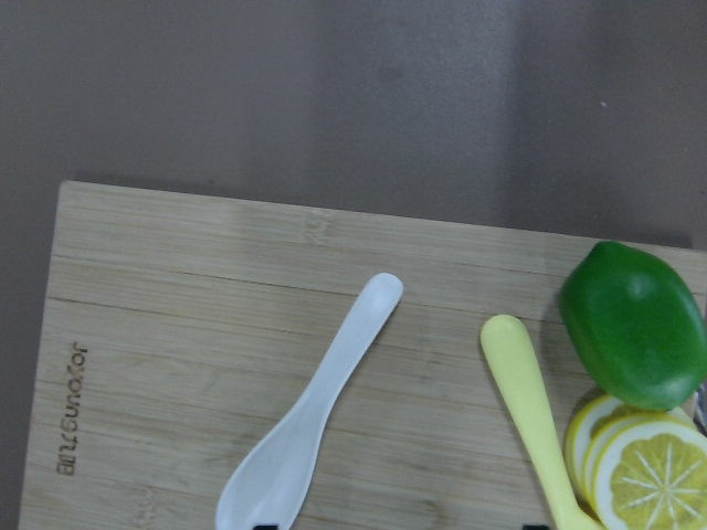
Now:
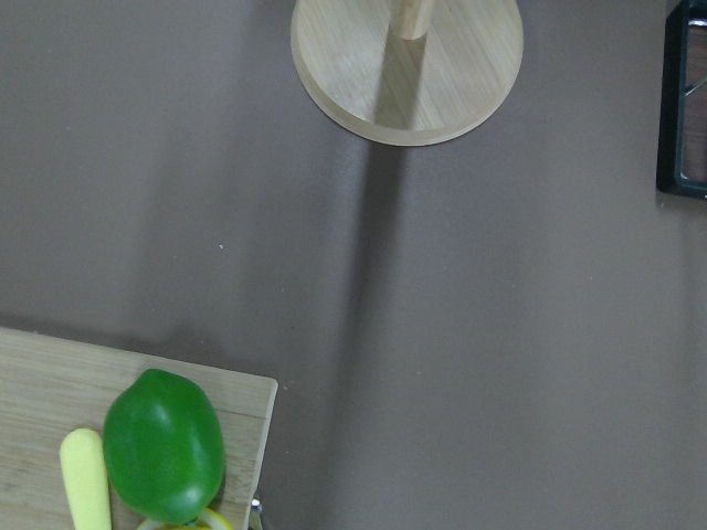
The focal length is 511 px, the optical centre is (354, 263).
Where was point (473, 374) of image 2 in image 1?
out of view
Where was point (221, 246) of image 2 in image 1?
[604, 104]
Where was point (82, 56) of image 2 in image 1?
out of view
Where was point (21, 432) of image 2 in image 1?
[427, 322]
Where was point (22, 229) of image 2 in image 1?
[369, 106]
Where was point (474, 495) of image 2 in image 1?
out of view
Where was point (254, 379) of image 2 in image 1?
[685, 250]
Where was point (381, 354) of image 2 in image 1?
out of view
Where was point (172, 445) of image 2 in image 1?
[674, 320]
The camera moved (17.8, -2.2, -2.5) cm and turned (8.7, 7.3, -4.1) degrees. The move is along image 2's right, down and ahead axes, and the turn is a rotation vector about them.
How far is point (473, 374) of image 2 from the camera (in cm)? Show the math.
Match in image 1: out of view, so can't triangulate
Depth ~ 29.9 cm
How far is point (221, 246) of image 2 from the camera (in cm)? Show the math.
Match in image 1: (604, 104)
Lens distortion: small
Corrected for the turn = (604, 104) rotated by (-8.7, -7.3, 4.1) degrees = (528, 206)
Parallax in x = 528 - 221 = 307 px
Pixels from centre = 528 - 354 = 174 px
Depth = (focal length * move right - pixels from centre * move ahead) / parallax = (511 * 17.8 - 174 * (-2.5)) / 307 = (9095.8 - (-435)) / 307 = 9530.8 / 307 = 31.0 cm
